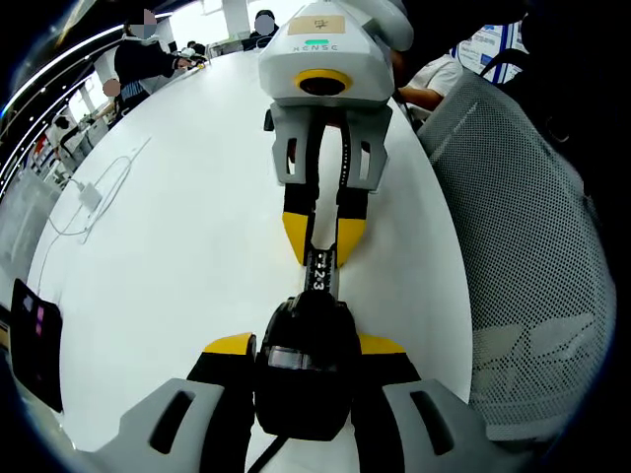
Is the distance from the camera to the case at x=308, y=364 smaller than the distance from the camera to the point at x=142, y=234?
yep
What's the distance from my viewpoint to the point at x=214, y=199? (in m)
0.232 meters
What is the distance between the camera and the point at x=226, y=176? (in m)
0.252 meters
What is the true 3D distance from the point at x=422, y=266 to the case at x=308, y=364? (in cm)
15.3 centimeters
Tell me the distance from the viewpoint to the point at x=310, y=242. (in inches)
7.1 inches
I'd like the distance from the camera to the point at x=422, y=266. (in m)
0.178 meters
